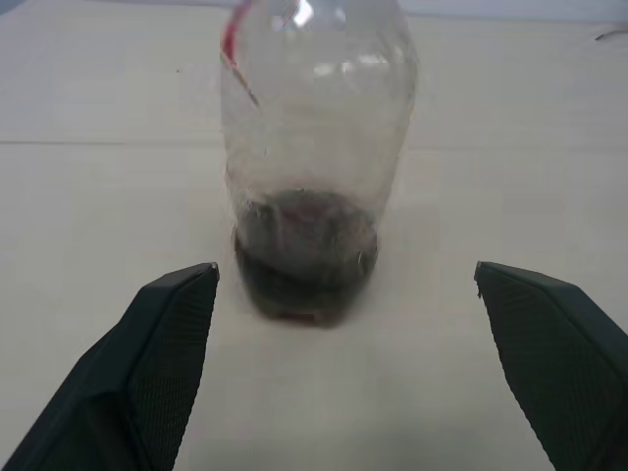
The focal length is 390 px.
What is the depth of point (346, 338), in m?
0.161
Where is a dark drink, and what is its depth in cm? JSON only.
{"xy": [317, 275], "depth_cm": 16.3}
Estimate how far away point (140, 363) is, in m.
0.061
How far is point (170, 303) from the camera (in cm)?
7.2
